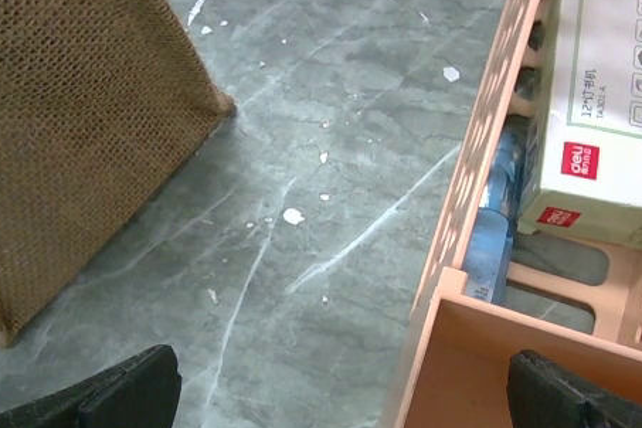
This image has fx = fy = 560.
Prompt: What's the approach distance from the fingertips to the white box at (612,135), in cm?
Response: 8.5 centimetres.

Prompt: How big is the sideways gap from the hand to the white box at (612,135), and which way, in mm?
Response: Right 90 millimetres.

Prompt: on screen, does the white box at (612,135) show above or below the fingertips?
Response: Above.

